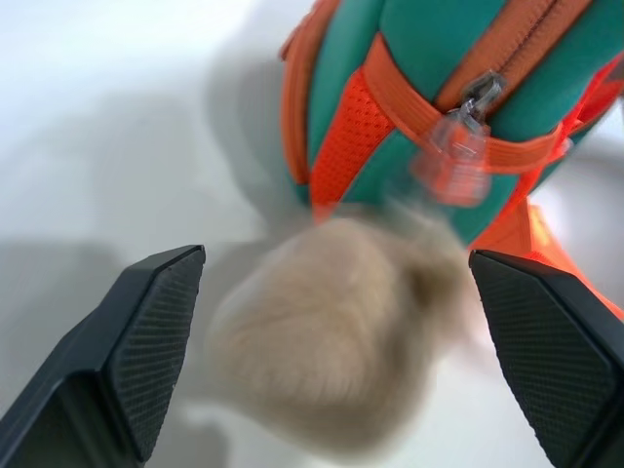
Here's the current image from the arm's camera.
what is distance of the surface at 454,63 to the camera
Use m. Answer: About 0.107 meters.
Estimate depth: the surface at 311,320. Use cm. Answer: About 9.1 centimeters.
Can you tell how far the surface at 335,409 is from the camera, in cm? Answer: About 8.9 centimeters.
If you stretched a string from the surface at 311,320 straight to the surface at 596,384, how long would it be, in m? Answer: About 0.055 meters.
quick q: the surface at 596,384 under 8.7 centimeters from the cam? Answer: Yes.
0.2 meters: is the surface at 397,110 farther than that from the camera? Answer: No.
